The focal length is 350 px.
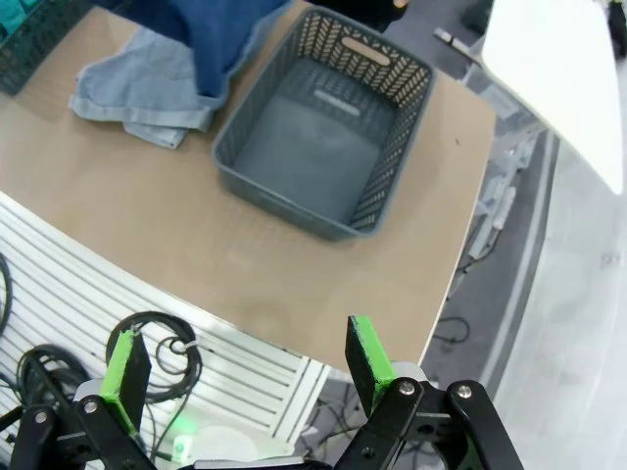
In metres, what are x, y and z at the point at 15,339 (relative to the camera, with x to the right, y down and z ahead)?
(-0.615, 0.198, 0.522)

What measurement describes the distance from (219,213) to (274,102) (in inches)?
8.04

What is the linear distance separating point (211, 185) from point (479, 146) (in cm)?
50.0

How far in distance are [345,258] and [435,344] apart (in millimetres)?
1175

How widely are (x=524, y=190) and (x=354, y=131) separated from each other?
1612 millimetres

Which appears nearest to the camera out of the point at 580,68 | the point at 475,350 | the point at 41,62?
the point at 41,62

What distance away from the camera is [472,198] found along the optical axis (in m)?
0.60

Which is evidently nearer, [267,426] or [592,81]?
[267,426]

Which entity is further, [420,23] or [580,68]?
[420,23]

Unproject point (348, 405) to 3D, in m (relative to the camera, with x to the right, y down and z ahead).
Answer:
(0.144, 0.700, 1.415)

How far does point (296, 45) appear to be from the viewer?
0.50 m

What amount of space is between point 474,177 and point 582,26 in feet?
3.37

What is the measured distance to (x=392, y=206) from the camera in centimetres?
56.7

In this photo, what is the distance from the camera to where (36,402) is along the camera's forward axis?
48.3cm

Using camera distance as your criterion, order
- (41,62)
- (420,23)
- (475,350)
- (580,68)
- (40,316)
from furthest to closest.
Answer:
(420,23) > (475,350) > (580,68) > (40,316) > (41,62)

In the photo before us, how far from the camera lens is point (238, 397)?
0.61m

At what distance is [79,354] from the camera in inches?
21.87

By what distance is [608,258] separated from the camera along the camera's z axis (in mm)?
1149

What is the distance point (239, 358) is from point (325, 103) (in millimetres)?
475

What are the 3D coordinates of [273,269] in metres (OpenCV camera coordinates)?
(-0.059, 0.039, 0.514)

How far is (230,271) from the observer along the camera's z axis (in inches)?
19.73

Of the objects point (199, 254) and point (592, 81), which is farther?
point (592, 81)

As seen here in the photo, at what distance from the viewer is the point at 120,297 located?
0.59 metres
